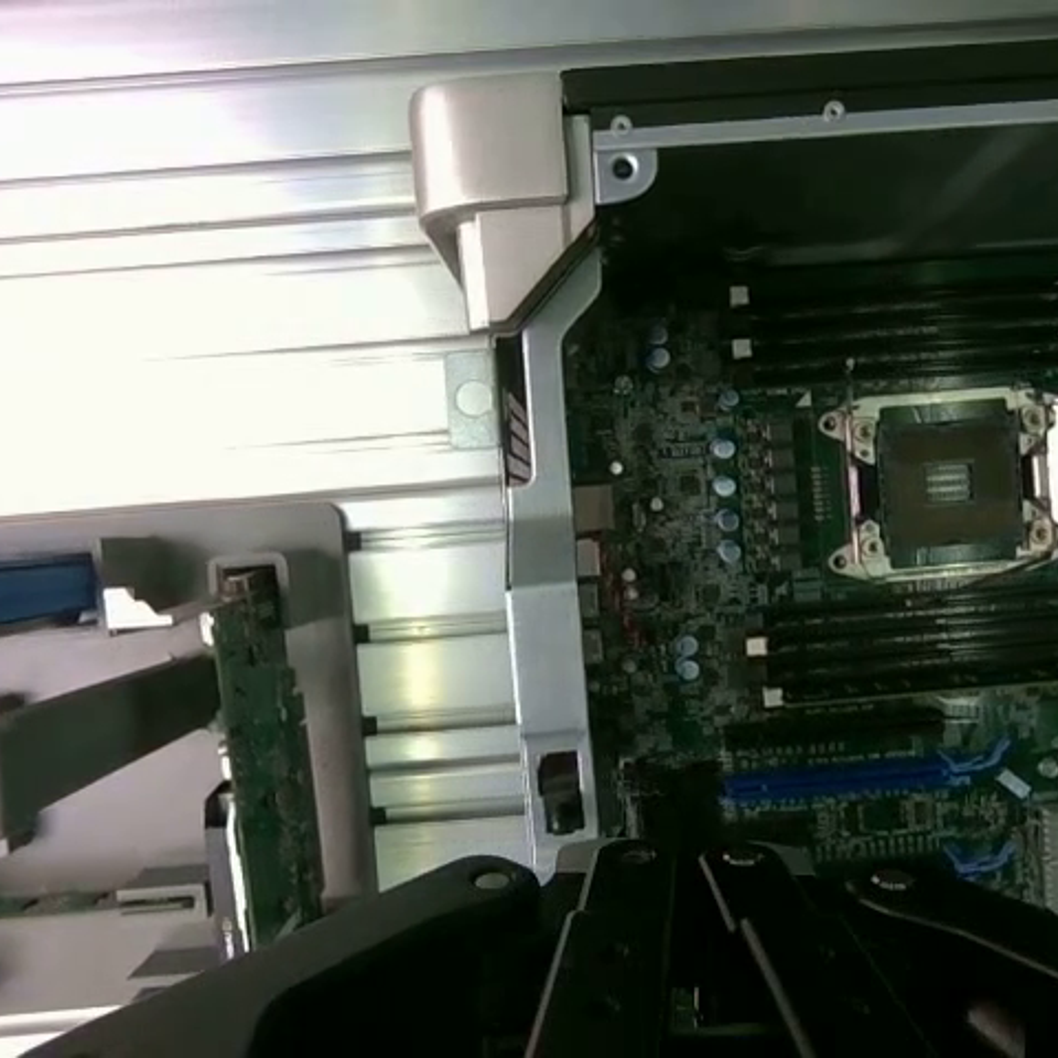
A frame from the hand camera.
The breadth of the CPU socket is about 0.082 m.
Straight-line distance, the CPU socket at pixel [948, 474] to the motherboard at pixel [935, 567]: 0.038 m.
